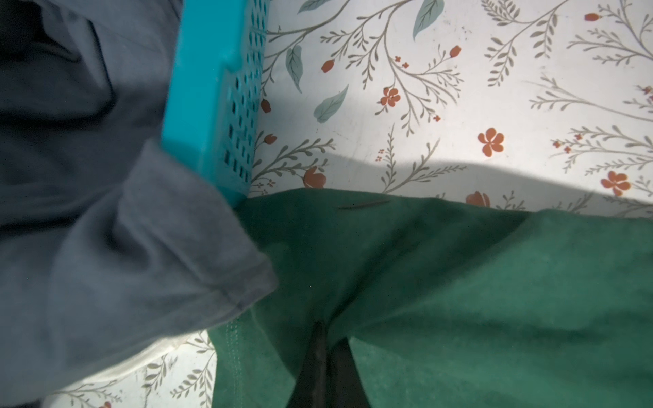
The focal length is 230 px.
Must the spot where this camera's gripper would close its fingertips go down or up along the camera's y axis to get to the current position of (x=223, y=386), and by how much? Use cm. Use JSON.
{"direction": "down", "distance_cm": 5.6}

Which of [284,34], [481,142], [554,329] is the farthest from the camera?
[284,34]

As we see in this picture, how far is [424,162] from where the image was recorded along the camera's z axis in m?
0.150

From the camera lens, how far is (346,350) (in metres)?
0.076

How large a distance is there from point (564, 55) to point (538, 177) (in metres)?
0.078

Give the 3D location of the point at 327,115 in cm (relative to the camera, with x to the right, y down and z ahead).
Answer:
(0.0, -5.8, 16.0)

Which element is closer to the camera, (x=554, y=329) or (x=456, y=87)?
(x=554, y=329)

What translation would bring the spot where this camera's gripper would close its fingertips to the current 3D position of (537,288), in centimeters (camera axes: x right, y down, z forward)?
(11.0, -1.0, 2.5)

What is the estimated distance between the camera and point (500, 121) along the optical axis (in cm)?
14.8

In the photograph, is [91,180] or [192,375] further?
[192,375]

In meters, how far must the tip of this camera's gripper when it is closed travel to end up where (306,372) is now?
0.027

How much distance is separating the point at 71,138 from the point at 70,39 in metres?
0.060

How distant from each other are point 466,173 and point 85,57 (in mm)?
237

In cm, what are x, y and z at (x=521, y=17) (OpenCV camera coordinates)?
(13.0, -11.7, 15.4)

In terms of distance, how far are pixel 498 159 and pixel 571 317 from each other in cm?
8.9

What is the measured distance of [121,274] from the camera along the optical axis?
41 millimetres

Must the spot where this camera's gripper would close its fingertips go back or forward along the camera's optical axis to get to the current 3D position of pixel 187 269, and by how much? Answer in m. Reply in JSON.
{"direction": "back", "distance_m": 0.048}

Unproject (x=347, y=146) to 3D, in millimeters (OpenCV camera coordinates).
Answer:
(14, -37, 156)

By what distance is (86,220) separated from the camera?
48 mm

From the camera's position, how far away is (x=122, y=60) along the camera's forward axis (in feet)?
0.434

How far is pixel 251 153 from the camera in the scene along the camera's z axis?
147 millimetres

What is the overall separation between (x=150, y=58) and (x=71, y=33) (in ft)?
0.154

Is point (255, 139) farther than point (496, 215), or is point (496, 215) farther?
point (255, 139)

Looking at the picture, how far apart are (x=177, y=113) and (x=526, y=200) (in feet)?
0.599

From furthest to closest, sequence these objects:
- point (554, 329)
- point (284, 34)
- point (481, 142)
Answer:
point (284, 34)
point (481, 142)
point (554, 329)

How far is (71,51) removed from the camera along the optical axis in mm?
142

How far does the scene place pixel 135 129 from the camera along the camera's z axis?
14.2cm
